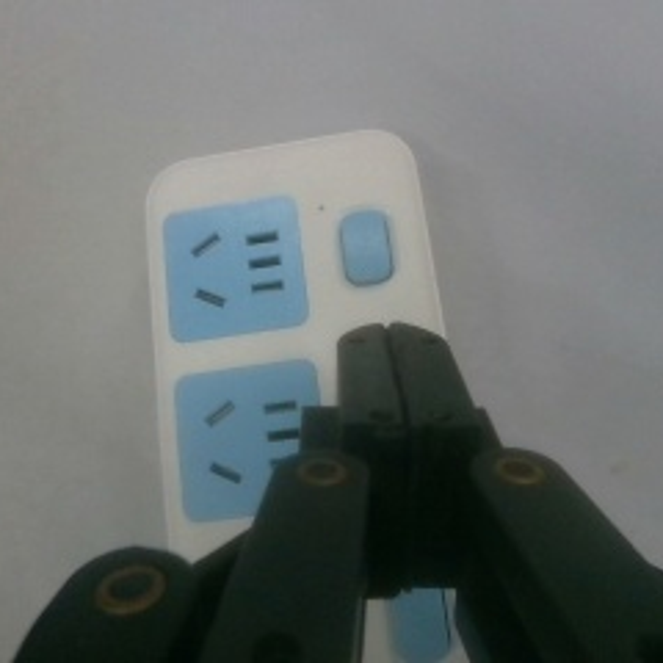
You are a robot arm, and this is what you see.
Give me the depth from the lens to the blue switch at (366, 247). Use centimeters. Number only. 14.3
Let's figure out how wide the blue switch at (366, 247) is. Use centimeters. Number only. 1.2
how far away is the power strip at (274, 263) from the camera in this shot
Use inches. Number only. 5.7
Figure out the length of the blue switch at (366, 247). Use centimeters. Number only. 1.8
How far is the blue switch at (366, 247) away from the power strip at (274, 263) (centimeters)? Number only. 2.2
